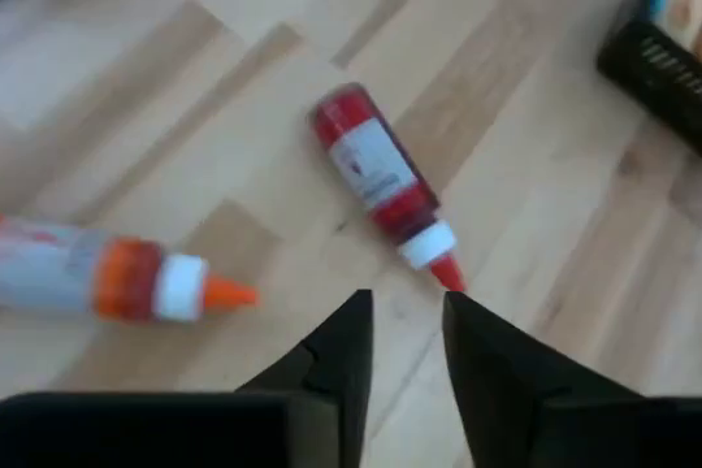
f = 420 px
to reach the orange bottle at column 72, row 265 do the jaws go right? nope
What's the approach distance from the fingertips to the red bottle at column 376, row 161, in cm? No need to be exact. About 11 cm, forward only.
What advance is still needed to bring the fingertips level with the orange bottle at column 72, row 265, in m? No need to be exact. Estimated 0.05 m.
